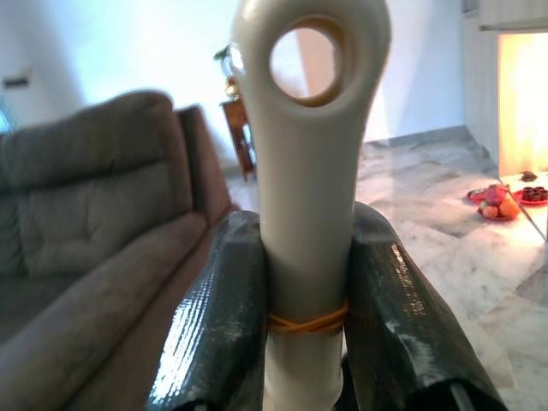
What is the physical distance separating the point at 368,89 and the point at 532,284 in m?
1.439

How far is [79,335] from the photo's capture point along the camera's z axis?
30.38 inches

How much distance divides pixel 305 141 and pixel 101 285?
0.897 meters

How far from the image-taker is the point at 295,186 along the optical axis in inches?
2.56

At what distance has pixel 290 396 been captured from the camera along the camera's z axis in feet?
0.316

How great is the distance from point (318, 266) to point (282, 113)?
1.25 inches

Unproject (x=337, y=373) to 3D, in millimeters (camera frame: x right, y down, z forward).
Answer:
(17, 46, 95)

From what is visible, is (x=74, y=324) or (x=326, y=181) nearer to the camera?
(x=326, y=181)

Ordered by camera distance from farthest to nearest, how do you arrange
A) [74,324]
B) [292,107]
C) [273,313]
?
[74,324] > [273,313] > [292,107]

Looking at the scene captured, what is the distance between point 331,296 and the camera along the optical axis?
0.077 metres

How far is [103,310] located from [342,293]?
0.846 m

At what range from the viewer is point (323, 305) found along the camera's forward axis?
3.04 inches

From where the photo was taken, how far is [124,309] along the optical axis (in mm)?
796

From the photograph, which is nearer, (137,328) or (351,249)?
(351,249)

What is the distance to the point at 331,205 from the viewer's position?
0.220 feet

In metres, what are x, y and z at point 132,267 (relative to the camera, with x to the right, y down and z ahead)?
(-0.355, 0.154, 0.865)

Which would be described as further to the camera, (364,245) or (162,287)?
(162,287)

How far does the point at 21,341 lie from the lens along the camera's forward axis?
78.8cm

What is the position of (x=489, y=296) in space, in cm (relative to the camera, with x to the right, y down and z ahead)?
(72.9, 31.2, 118.7)

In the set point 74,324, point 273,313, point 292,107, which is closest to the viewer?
point 292,107

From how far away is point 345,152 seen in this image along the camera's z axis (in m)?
0.064
